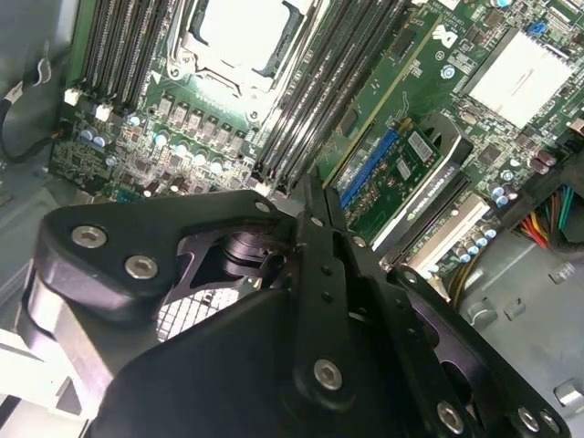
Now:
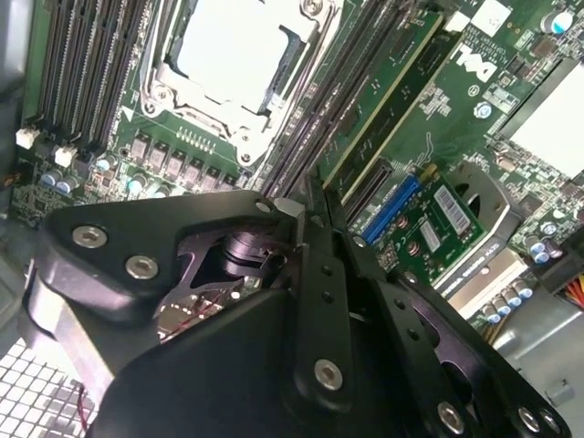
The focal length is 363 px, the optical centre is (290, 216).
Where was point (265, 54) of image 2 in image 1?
[270, 24]
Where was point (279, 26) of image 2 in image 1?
[282, 2]
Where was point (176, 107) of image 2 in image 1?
[197, 70]
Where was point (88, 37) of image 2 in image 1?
[125, 12]
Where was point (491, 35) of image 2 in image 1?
[452, 8]
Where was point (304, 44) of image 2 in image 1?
[302, 16]
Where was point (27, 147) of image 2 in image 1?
[73, 104]
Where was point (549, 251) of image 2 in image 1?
[507, 194]
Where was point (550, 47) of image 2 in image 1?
[498, 19]
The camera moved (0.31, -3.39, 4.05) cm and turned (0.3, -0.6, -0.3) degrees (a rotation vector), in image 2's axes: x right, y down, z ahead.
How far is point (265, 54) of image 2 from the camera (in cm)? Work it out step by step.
Match in image 1: (270, 24)
Lens distortion: small
Without the rotation = (270, 24) rotated by (-0.3, 0.6, 0.3) degrees = (275, 26)
Parallax in y = 26 − 54 = -28 px
Pixels from centre = 26 − 216 = -190 px
Depth = (focal length × move down − pixels from centre × move ahead) ÷ parallax = (363 × (-3.39) − (-190) × 4.05) ÷ (-28) = (-1230.57 − (-769.5)) ÷ (-28) = -461.07 ÷ (-28) = 16.5 cm
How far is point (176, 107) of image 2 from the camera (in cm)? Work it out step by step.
Match in image 1: (197, 70)
Lens distortion: small
Without the rotation = (197, 70) rotated by (-0.3, 0.6, 0.3) degrees = (202, 72)
Parallax in y = 72 − 107 = -35 px
Pixels from centre = 72 − 216 = -144 px
Depth = (focal length × move down − pixels from centre × move ahead) ÷ parallax = (363 × (-3.39) − (-144) × 4.05) ÷ (-35) = (-1230.57 − (-583.2)) ÷ (-35) = -647.37 ÷ (-35) = 18.5 cm
